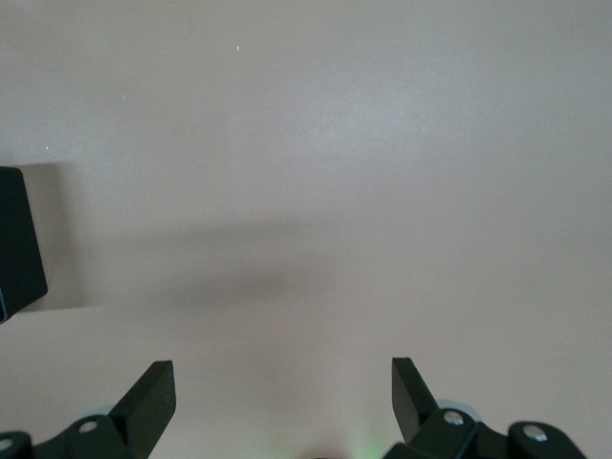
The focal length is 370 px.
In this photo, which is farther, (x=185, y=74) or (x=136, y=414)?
(x=185, y=74)

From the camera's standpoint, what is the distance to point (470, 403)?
2.188 ft

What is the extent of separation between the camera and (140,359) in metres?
0.669

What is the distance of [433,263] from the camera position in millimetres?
624

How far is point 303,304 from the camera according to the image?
25.30 inches

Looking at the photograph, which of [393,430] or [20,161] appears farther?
[393,430]

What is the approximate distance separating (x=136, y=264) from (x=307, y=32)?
47.4 cm

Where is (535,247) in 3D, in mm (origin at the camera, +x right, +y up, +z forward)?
(380, -27, 614)

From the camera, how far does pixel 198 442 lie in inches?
27.40

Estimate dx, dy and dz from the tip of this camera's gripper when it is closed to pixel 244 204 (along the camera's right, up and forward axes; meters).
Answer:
(-0.095, 0.104, 0.451)

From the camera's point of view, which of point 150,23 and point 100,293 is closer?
point 150,23

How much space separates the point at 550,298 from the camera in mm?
628

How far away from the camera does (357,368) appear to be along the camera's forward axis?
0.661m

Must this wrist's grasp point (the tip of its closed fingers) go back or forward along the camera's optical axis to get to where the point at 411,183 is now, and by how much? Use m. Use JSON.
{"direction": "forward", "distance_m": 0.437}

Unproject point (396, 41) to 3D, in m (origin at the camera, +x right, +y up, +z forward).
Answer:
(0.135, 0.291, 0.564)

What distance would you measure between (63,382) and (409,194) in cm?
71.3

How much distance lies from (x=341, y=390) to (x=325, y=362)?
6.3cm

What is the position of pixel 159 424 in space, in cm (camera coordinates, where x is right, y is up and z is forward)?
(-5.4, -7.0, 13.2)

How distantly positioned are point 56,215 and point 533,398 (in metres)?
0.898

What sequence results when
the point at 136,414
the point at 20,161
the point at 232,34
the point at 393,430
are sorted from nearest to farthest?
the point at 136,414
the point at 232,34
the point at 20,161
the point at 393,430

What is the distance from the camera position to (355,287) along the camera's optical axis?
635mm

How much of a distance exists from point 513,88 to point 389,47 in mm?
203

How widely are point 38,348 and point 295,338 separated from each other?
47.2 centimetres

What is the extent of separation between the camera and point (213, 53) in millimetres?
573

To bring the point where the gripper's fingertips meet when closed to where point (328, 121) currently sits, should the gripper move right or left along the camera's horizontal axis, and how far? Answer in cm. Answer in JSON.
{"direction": "right", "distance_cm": 4.3}

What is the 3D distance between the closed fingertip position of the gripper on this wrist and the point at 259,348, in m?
0.524

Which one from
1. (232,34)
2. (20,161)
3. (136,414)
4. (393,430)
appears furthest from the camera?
(393,430)
